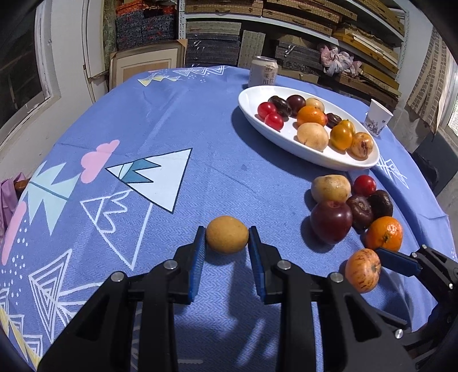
What does the small tan fruit measure across?
A) 1.6 centimeters B) 4.7 centimeters C) 2.7 centimeters
-> C
Range to the blue tablecloth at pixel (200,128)?
A) 12.0 centimeters B) 24.0 centimeters C) 6.0 centimeters
-> B
The small tan fruit is how far from the camera?
A) 16.2 centimeters B) 10.6 centimeters
-> B
